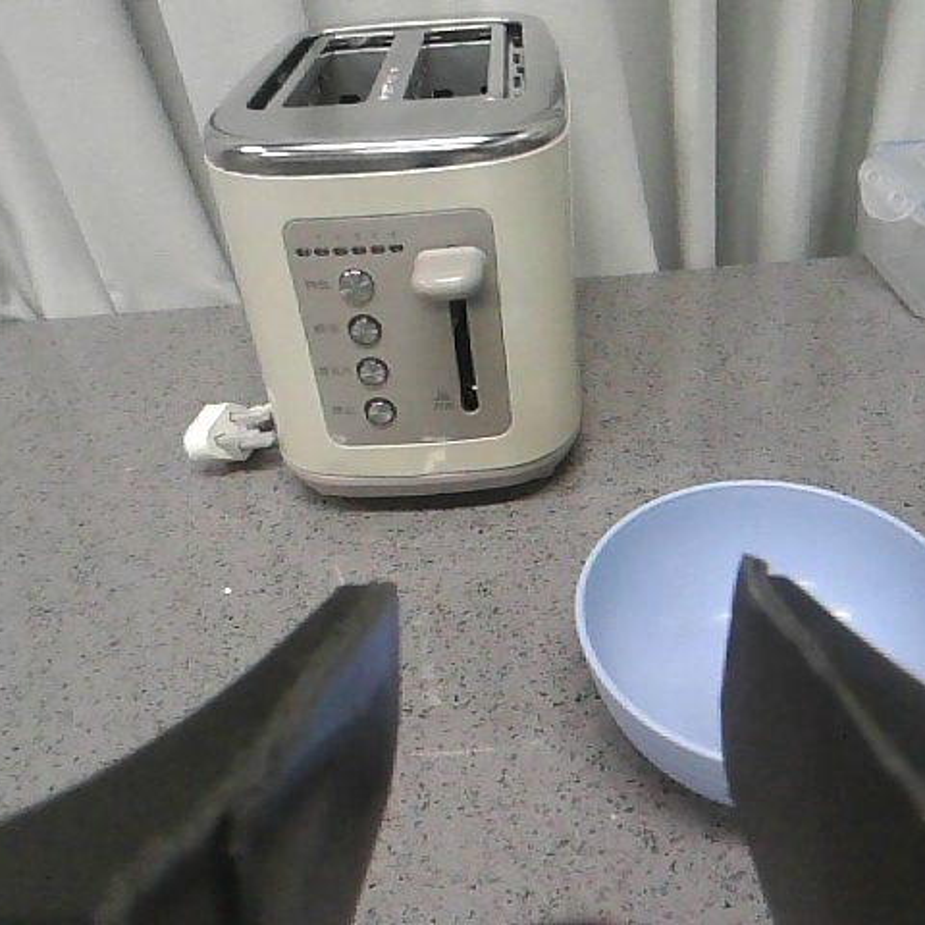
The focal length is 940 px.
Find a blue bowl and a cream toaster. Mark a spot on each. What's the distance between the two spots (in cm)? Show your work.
Blue bowl: at (656, 586), depth ≈ 37.0 cm
Cream toaster: at (390, 158), depth ≈ 36.0 cm
Offset across the image ≈ 19.4 cm
Depth offset = 37.0 - 36.0 = 1.0 cm
Straight-line distance = √(offset across the image² + depth offset²) = √(19.4² + 1.0²) = 19.4 cm
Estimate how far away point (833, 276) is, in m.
0.649
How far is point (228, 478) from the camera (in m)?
0.494
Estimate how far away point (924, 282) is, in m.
0.577
